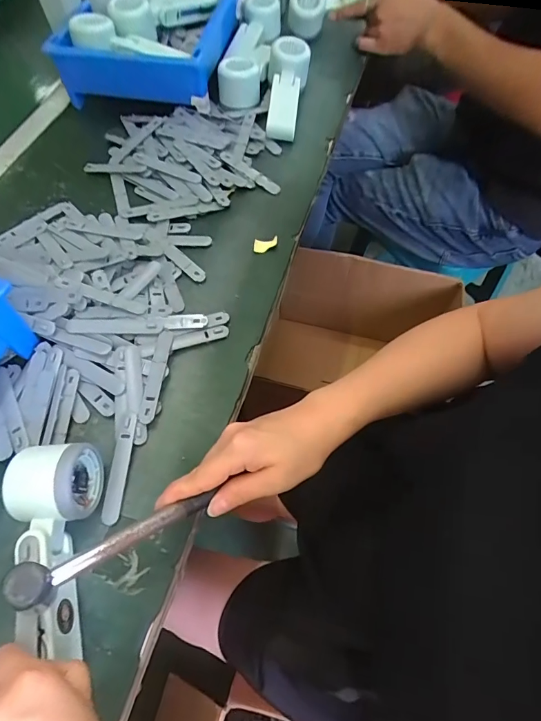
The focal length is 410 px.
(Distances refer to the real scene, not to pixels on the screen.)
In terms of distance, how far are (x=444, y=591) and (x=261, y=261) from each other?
36.2cm

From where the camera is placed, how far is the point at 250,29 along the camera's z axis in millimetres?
644

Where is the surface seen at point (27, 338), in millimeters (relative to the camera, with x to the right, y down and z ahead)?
(-240, -22, 401)

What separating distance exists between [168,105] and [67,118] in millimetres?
164

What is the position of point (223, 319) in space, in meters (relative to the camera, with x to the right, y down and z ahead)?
(-0.049, -0.043, 0.427)

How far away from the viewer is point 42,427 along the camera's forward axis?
14.50 inches

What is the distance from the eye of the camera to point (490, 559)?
31.0 cm

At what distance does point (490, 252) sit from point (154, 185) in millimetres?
609

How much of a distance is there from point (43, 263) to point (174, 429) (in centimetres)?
23.9

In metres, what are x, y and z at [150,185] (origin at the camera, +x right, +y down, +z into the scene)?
(-0.152, -0.221, 0.513)

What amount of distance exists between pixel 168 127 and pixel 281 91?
160mm

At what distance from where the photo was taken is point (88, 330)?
0.41m

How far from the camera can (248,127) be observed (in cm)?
55.4

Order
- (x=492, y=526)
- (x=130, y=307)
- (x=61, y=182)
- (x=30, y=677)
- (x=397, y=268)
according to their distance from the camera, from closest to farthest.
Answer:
(x=30, y=677) → (x=492, y=526) → (x=130, y=307) → (x=61, y=182) → (x=397, y=268)

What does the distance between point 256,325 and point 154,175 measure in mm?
256

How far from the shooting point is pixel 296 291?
0.82 meters

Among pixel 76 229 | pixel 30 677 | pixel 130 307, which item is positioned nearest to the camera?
pixel 30 677

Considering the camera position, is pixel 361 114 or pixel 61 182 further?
pixel 361 114

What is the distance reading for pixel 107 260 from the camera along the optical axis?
17.11 inches

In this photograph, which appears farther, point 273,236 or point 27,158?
point 27,158

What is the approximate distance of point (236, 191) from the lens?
0.51 meters

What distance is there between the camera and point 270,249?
1.539 feet
